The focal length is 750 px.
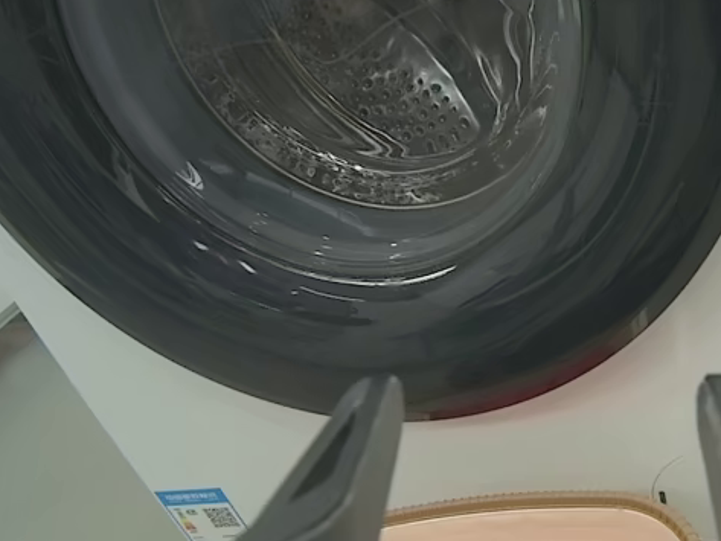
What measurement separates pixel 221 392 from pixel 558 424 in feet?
0.85

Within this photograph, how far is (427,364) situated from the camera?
19.63 inches

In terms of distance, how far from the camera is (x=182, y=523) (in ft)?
2.36

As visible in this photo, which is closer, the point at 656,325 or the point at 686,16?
the point at 686,16

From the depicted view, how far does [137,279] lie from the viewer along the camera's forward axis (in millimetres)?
565

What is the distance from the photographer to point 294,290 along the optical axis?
53.8cm

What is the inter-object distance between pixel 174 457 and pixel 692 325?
44.1cm

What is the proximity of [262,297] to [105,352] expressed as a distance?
0.16 meters

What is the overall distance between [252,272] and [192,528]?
11.63 inches

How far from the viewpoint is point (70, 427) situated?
1.19 m

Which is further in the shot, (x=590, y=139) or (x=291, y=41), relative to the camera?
(x=291, y=41)

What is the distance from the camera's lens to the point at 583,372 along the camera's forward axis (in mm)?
471

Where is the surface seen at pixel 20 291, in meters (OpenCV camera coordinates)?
(-0.238, 0.020, 0.628)

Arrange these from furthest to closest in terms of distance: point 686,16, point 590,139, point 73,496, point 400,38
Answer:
point 73,496
point 400,38
point 590,139
point 686,16

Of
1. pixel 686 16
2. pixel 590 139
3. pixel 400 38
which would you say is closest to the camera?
pixel 686 16

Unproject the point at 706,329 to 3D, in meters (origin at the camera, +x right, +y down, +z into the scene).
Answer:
(0.223, 0.035, 0.456)

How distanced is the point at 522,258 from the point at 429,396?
0.12m

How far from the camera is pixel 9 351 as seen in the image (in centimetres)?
151.3

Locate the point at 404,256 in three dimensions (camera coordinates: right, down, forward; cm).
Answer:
(3.0, -0.9, 50.9)

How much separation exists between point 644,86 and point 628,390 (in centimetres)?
21.3

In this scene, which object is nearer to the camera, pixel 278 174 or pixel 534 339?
pixel 534 339

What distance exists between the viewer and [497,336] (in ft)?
1.55

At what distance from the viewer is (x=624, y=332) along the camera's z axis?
0.44m
